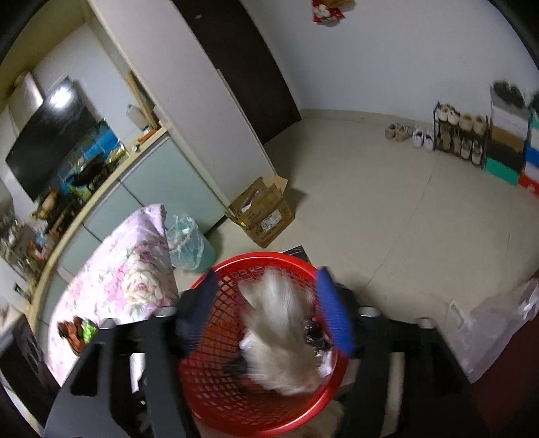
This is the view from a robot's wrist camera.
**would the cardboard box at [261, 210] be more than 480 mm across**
no

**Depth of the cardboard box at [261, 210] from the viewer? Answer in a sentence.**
Its depth is about 1019 mm.

